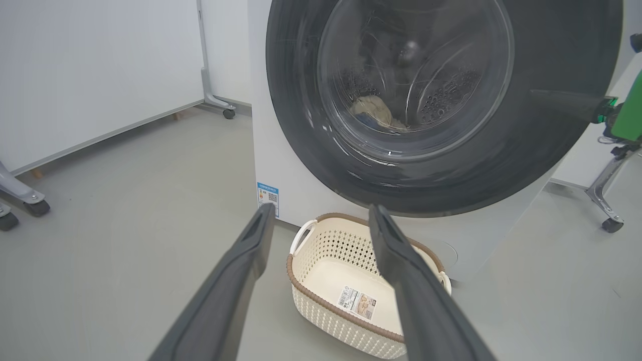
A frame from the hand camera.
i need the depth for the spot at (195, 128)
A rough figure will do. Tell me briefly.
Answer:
Maybe 1.24 m.
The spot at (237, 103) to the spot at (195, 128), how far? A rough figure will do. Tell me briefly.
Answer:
Roughly 0.33 m in a straight line.
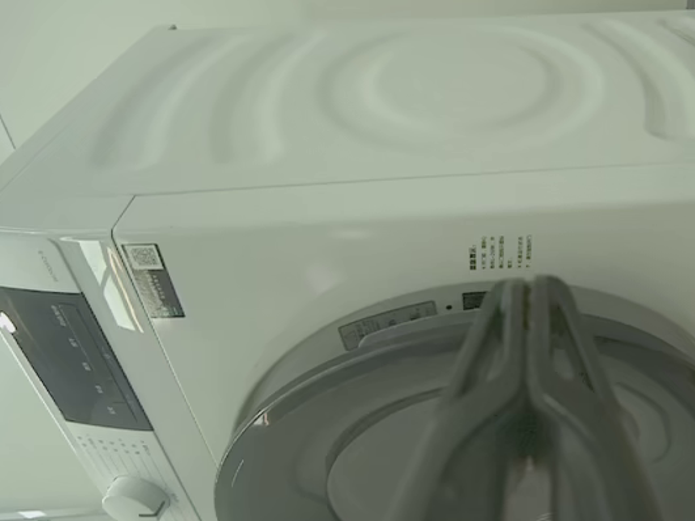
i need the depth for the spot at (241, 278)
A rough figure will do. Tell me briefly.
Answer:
Maybe 0.44 m.
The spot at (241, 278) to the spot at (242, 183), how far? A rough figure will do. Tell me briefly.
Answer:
Roughly 0.06 m in a straight line.
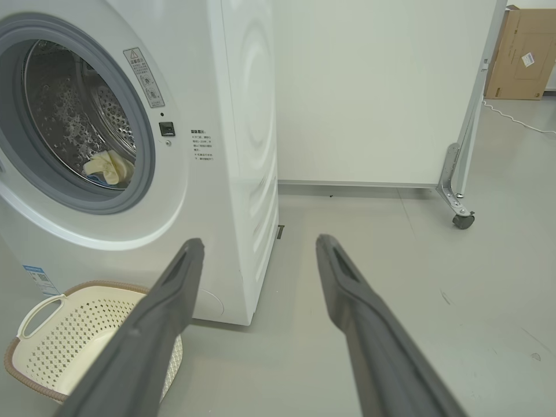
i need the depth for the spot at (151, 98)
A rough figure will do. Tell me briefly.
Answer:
Maybe 0.40 m.
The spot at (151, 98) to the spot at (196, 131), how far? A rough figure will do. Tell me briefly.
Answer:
Roughly 0.08 m in a straight line.
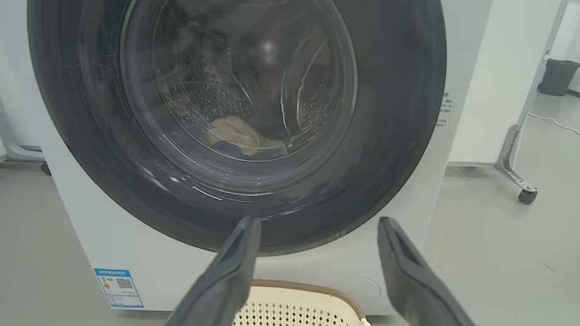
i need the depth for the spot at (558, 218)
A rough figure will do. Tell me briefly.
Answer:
Maybe 0.92 m.
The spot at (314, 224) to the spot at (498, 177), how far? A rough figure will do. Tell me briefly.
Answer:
Roughly 1.11 m in a straight line.
